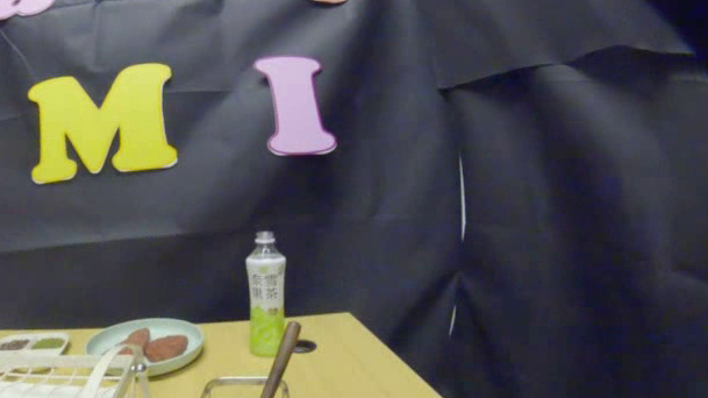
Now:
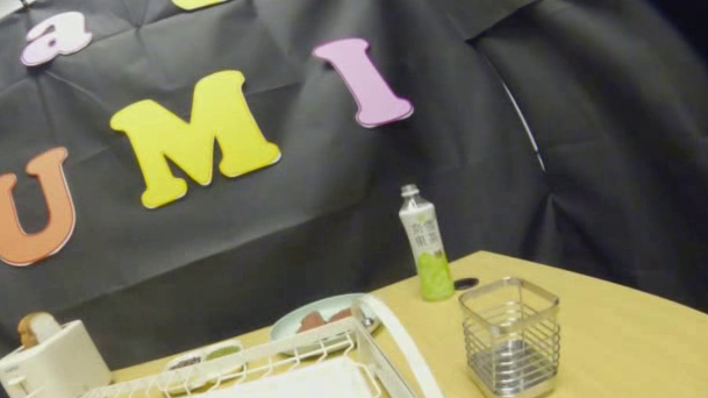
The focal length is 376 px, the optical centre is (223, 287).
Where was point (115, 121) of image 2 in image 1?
[33, 91]
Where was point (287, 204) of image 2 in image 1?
[165, 212]
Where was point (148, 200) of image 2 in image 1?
[37, 175]
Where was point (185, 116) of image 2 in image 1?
[98, 101]
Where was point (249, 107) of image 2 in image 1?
[163, 105]
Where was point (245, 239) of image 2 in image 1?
[111, 235]
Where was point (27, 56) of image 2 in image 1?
out of view
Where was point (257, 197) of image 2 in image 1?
[139, 197]
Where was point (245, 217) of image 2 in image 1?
[120, 214]
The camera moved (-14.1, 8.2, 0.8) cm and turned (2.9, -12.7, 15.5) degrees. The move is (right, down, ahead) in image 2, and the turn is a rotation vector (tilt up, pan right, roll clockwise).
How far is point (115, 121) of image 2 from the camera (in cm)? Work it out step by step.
Same point in image 1: (33, 91)
Lens distortion: too large to triangulate
Depth ~ 80.5 cm
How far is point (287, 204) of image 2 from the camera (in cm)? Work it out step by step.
Same point in image 1: (165, 212)
Lens distortion: too large to triangulate
Depth ~ 82.3 cm
